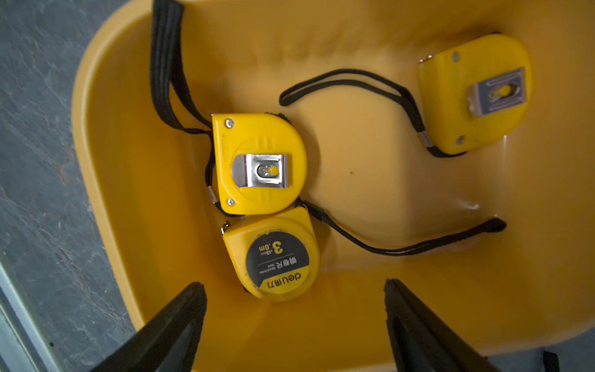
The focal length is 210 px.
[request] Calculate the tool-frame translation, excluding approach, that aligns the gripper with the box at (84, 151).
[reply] 80 millimeters left, 61 millimeters up
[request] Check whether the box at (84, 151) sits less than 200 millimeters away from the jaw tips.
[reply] yes
